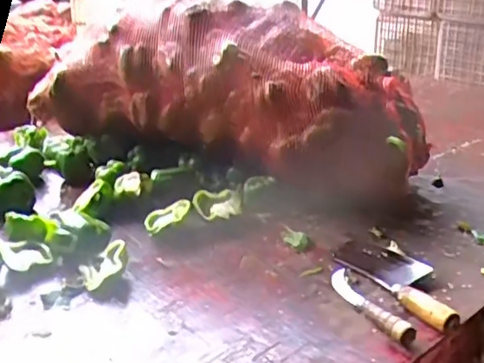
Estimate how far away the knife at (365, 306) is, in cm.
75.7
